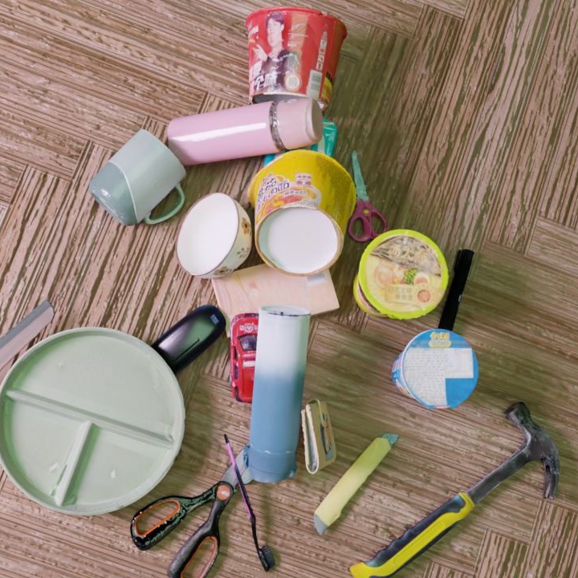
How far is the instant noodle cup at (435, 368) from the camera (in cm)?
95.5
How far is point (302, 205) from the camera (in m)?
0.881
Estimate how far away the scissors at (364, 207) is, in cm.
103.1
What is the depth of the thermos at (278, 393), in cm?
91.2
